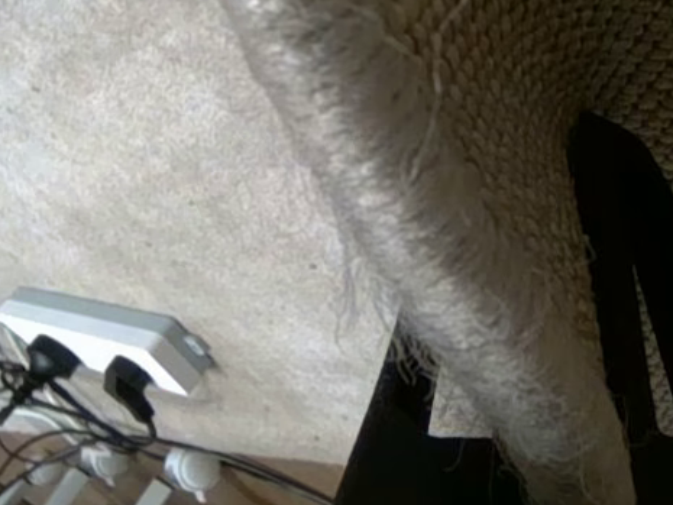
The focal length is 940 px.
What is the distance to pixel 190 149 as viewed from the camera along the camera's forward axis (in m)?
0.45

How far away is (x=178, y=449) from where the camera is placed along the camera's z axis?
877mm

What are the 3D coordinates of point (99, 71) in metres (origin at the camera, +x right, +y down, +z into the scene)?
(-0.107, -0.082, 0.440)

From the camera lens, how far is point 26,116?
515 mm

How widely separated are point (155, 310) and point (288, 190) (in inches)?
9.56

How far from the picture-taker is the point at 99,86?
1.475 ft

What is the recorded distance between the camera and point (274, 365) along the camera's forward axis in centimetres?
61.6

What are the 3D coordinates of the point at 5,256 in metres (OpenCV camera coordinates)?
(-0.237, 0.003, 0.716)

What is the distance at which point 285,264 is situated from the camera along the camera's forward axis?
49.4 cm

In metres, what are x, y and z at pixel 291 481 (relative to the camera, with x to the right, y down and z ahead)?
(-0.037, 0.198, 0.840)

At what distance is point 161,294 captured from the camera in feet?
2.05

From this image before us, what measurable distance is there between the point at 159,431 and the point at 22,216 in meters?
0.32

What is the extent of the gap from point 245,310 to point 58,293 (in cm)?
21.5

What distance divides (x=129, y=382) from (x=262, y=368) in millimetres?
111

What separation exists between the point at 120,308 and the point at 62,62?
0.26 metres

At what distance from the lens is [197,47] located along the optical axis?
0.38 m

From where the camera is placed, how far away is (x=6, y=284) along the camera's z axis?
773mm
